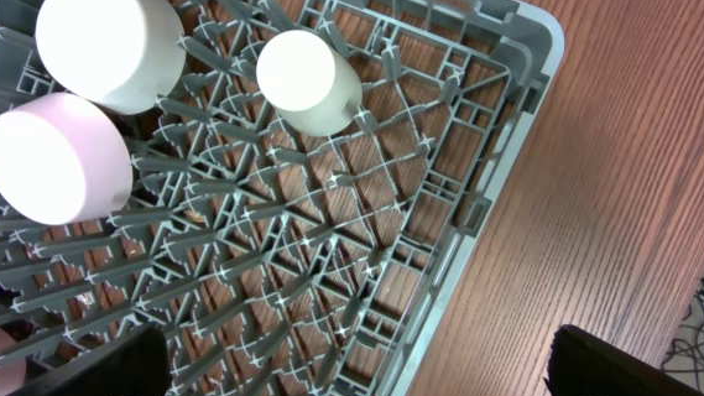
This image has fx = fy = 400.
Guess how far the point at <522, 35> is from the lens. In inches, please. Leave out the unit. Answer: 12.3
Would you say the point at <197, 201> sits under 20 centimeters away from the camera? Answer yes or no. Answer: No
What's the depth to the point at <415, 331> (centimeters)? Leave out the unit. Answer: 32.0
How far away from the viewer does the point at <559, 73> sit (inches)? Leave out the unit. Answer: 14.4
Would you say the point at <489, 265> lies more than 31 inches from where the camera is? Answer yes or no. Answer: No
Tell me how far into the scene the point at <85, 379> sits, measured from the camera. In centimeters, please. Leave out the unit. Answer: 6.9
